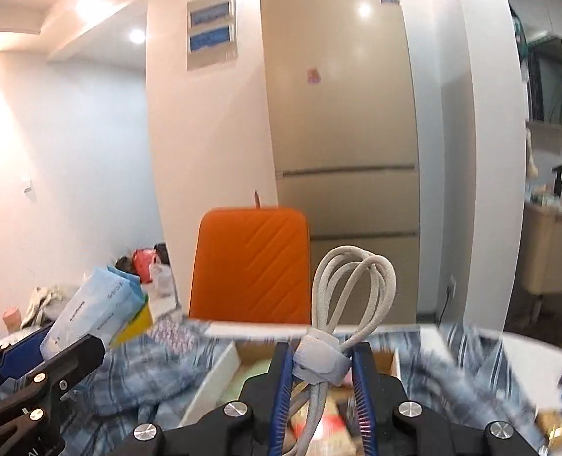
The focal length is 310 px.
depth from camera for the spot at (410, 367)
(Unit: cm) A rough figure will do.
36 centimetres
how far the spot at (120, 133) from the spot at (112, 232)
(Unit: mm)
1081 millimetres
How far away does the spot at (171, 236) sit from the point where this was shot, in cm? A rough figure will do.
187 centimetres
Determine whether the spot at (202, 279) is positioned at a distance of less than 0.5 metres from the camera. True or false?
false
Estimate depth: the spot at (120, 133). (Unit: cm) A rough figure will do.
292 centimetres
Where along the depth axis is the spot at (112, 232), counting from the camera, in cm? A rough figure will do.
288 centimetres
